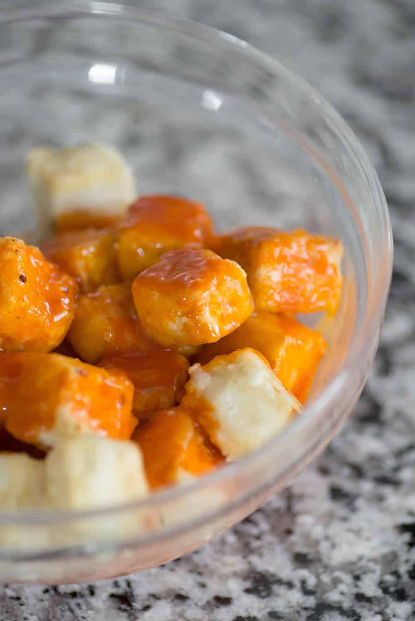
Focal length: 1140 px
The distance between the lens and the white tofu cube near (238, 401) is 24 cm.
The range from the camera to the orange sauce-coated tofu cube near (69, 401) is 23 cm.
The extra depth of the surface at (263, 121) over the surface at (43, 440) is 9 cm.
